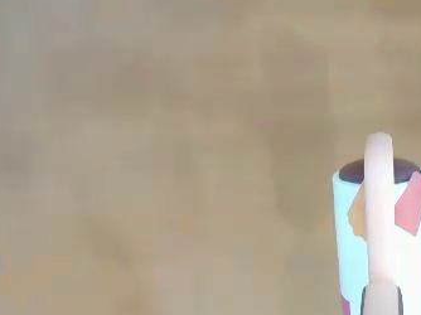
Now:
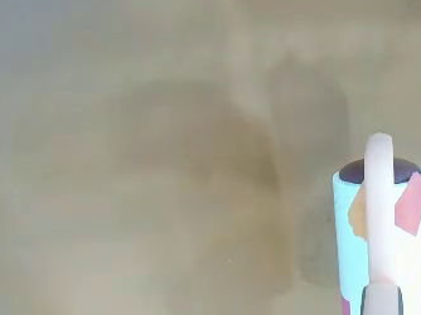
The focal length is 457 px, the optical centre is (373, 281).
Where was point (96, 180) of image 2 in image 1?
[250, 123]
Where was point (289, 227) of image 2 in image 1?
hidden
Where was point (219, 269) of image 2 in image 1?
[328, 205]
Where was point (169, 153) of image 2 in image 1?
[304, 113]
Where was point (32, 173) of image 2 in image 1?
[203, 109]
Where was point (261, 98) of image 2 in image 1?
[371, 85]
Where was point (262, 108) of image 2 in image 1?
[371, 92]
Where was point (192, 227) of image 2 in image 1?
[313, 170]
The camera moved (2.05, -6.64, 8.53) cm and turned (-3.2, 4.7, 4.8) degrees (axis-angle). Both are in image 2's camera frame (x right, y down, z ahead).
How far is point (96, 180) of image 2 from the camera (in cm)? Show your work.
Same point in image 1: (250, 123)
Lens distortion: too large to triangulate
Estimated depth ≈ 19.6 cm
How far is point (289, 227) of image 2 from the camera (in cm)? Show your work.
Same point in image 1: hidden, so can't triangulate
Estimated depth ≈ 27.4 cm
